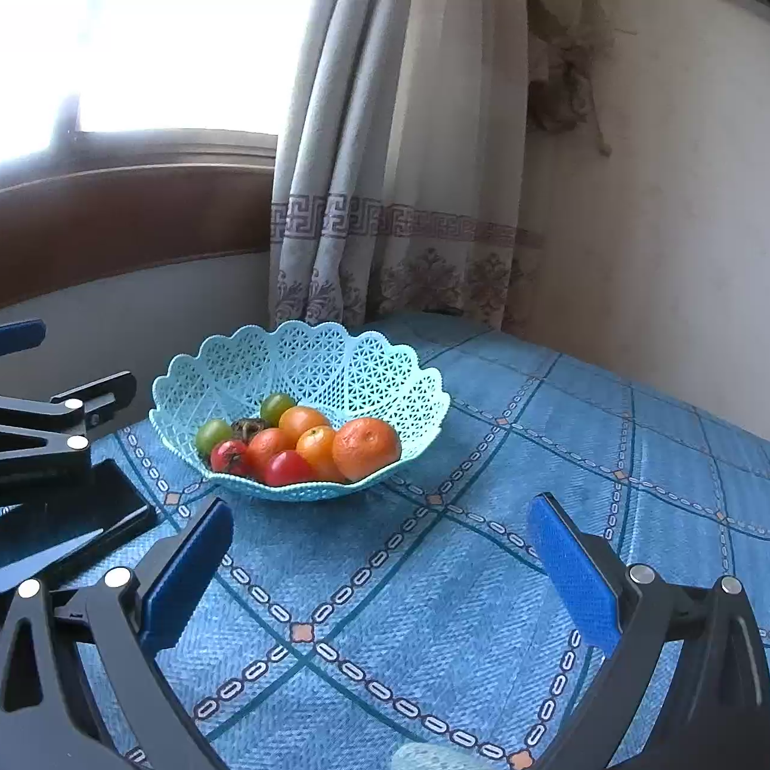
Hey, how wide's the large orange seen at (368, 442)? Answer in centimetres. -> About 3.9 cm
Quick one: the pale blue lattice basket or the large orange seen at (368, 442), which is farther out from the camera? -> The pale blue lattice basket
